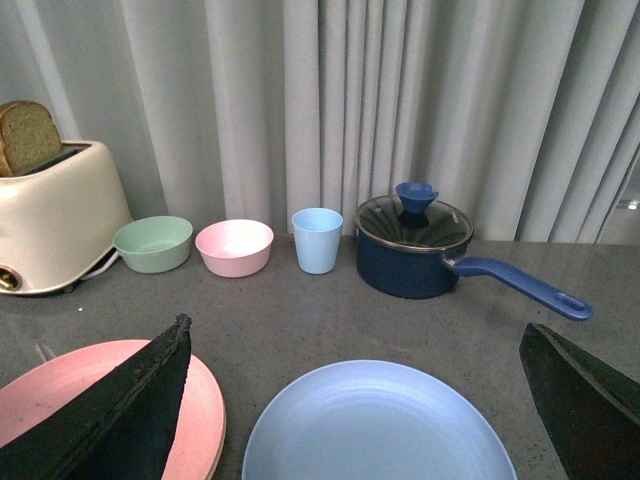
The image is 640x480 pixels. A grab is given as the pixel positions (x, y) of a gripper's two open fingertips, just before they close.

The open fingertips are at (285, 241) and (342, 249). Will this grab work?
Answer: Yes

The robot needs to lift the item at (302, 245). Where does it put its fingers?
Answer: [[287, 234], [346, 235]]

